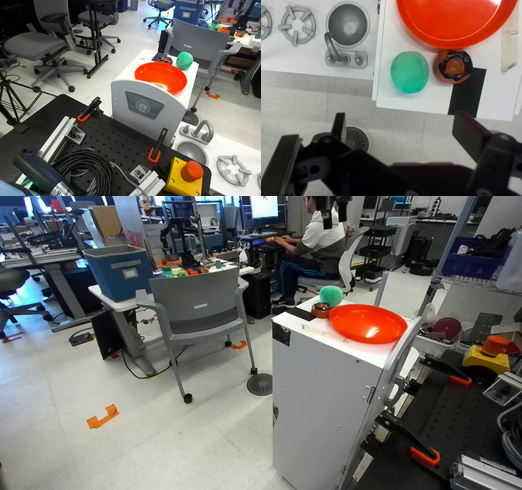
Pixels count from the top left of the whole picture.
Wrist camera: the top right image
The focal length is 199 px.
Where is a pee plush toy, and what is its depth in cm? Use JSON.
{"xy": [409, 71], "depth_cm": 30.4}
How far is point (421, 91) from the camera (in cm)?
36.0
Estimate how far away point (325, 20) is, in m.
0.72
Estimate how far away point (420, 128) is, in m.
1.20
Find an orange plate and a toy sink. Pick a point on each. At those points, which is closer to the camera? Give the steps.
Orange plate: at (452, 24), depth ≈ 33.1 cm
Toy sink: at (348, 22), depth ≈ 74.6 cm
Depths: 33.1 < 74.6
Answer: orange plate
